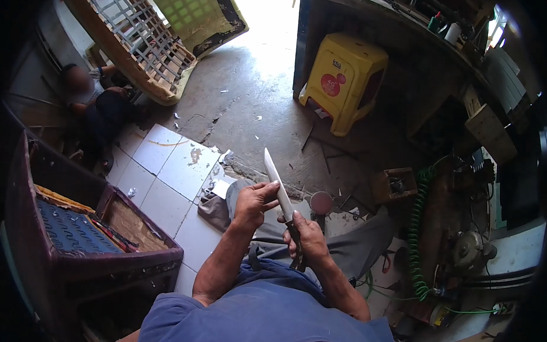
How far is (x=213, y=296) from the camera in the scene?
32.1cm

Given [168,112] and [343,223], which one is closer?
[343,223]

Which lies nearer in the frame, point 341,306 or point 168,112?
point 341,306

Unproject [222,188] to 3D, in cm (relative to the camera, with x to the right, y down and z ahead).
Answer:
(-24.9, 8.5, 86.0)

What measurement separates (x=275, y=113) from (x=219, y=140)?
1.168ft

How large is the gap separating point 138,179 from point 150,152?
18.4 cm

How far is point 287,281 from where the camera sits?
15.35 inches

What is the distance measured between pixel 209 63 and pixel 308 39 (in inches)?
36.94

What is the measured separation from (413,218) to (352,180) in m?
0.397

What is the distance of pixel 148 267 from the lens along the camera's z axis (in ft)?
1.451

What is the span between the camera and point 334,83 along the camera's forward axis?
756 millimetres

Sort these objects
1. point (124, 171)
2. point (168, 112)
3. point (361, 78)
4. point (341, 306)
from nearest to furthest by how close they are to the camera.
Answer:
point (341, 306) < point (361, 78) < point (124, 171) < point (168, 112)

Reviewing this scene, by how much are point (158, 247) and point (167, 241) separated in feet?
0.225

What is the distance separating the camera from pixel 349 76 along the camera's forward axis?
65.7 cm

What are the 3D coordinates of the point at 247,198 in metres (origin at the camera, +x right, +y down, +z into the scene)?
(-0.054, 0.057, 0.378)

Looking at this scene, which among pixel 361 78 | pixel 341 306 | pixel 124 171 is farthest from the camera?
pixel 124 171

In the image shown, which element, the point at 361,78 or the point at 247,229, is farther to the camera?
the point at 361,78

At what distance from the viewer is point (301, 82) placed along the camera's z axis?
94.0cm

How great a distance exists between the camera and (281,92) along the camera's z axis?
1084mm

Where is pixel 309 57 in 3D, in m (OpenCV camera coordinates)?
(0.180, -0.571, 0.780)

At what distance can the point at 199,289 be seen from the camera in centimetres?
32.2

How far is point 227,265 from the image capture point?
34.7 cm

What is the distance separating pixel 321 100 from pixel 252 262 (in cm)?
82.1
